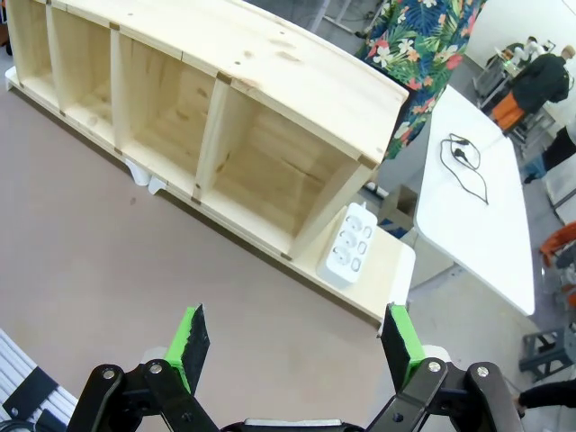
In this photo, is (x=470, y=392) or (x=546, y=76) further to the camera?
(x=546, y=76)

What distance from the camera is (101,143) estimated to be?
1.853ft

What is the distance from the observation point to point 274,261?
0.636 m

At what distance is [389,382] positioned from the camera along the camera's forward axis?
155.9cm

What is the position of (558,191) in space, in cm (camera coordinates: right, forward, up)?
(377.5, 342.3, 46.3)

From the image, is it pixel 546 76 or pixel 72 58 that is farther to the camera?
pixel 546 76

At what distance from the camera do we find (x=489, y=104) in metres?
3.836

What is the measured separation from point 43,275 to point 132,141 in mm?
304

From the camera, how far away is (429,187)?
0.992 meters

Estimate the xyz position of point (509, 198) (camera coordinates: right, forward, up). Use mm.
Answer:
(966, 1192, 113)

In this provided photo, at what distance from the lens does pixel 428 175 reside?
1026 mm

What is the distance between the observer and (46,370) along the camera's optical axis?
0.385 meters

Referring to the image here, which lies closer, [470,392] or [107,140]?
[470,392]

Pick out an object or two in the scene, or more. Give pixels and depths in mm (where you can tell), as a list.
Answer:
- white counter (486, 234): 987 mm
- cable (465, 156)
- white power strip (351, 251): 597 mm
- white side bench (468, 226): 968 mm

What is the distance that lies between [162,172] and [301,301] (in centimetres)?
35.7

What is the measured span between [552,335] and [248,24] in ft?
9.199

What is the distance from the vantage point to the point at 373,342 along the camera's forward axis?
0.620 m

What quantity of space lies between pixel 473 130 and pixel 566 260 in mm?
2145
